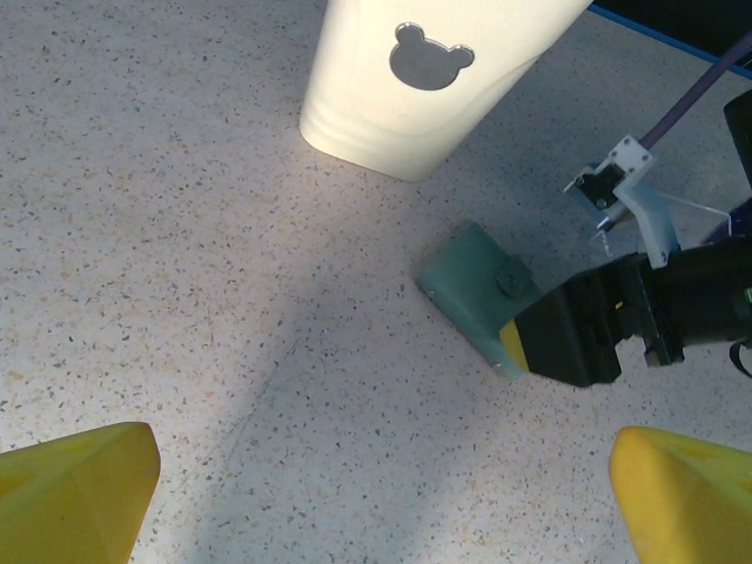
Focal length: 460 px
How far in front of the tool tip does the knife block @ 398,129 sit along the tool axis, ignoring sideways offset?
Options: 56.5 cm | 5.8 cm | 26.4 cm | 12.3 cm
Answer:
26.4 cm
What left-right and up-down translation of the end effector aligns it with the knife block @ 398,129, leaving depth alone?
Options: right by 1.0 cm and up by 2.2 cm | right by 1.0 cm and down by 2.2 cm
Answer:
right by 1.0 cm and up by 2.2 cm
